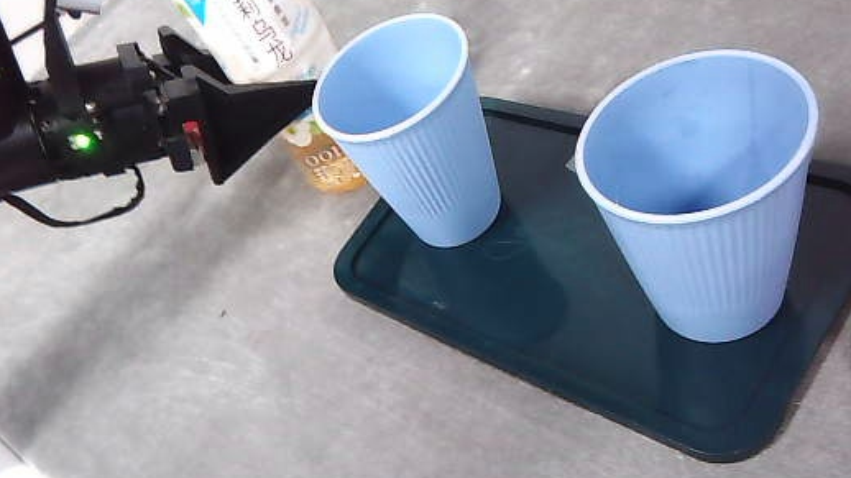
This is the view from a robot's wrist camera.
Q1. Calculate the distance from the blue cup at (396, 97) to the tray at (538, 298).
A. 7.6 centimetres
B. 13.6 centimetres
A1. B.

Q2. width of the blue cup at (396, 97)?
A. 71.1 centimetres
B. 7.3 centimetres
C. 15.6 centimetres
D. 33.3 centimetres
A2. B.

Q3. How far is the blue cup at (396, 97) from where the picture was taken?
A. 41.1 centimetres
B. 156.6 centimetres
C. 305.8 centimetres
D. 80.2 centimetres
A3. A.

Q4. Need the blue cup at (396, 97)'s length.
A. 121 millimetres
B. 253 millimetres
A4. A.

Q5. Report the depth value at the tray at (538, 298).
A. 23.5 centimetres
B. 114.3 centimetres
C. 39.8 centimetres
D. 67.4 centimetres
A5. C.

